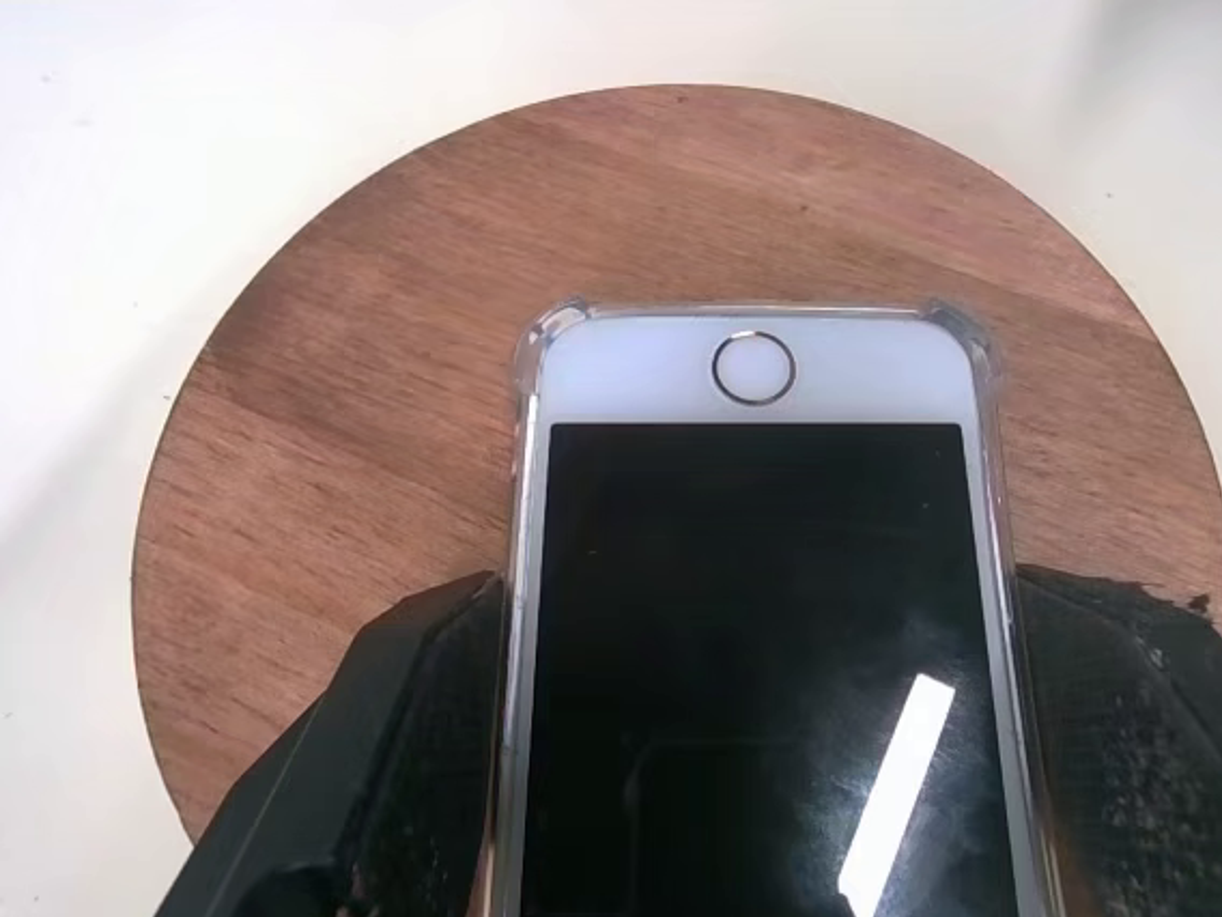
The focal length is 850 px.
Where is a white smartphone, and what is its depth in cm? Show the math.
Pixel: (766, 823)
Opposite edges: (508, 668), (1016, 668)
Size in the image = 1016 − 508 = 508 px
True size ≈ 5.6 cm
Distance = focal length × true size ÷ size in the image = 850 × 5.6 ÷ 508 = 9.4 cm
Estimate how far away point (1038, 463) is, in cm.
10.9
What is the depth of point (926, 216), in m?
0.124
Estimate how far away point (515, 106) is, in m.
0.148
